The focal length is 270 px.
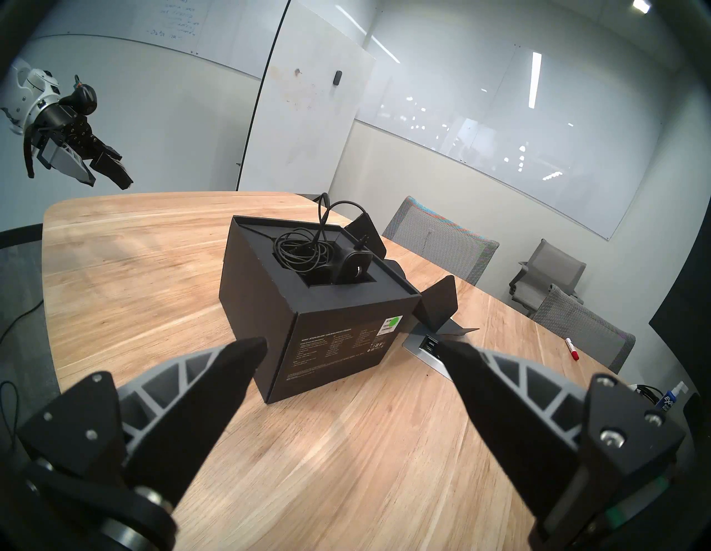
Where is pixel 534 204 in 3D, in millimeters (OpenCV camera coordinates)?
(1625, -567, 2234)

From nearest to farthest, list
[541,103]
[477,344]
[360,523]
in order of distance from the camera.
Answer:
[360,523] → [477,344] → [541,103]

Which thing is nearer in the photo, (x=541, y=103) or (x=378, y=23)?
(x=541, y=103)

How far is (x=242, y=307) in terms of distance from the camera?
0.37 meters

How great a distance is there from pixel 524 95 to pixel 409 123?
1081 mm

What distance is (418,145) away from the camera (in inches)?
102.96

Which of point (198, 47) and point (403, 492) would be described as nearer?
point (403, 492)

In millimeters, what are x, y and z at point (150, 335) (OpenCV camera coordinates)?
(-276, 93, 337)

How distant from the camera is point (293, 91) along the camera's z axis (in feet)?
6.63

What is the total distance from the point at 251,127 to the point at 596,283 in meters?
3.16

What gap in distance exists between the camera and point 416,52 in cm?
240.7

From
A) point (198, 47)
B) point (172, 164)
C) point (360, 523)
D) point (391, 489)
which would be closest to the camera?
point (360, 523)

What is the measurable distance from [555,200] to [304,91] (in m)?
2.34

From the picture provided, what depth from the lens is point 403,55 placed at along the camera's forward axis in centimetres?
247.3

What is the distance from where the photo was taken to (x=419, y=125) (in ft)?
8.40

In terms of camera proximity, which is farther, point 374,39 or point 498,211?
point 374,39

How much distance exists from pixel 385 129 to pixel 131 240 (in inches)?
108.49

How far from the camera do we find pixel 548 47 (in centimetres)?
184.1

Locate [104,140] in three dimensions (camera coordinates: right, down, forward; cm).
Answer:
(-151.4, -77.8, 134.3)

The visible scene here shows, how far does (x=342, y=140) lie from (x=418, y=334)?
2697mm

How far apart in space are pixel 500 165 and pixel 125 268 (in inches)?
107.16

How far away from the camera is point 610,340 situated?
0.88 meters

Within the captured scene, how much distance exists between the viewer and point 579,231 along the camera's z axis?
208.9 centimetres
